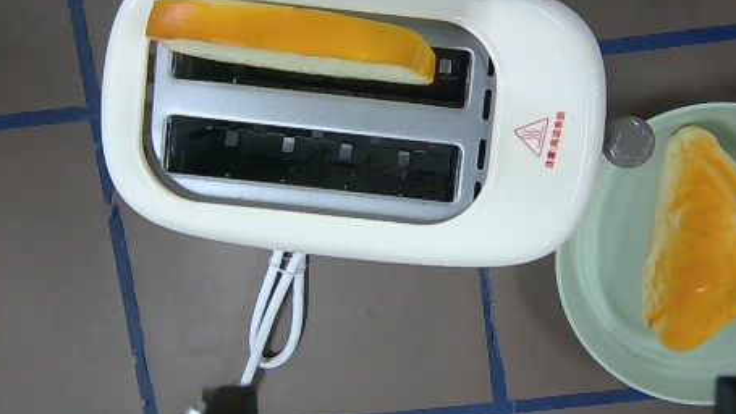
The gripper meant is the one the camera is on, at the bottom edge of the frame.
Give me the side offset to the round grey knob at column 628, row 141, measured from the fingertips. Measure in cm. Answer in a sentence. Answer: The TCP must translate sideways to align with the round grey knob at column 628, row 141, by 8.1 centimeters right.
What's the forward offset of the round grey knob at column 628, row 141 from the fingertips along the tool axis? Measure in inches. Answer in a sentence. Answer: The forward distance from the fingertips along the gripper's pointing direction to the round grey knob at column 628, row 141 is 7.4 inches.
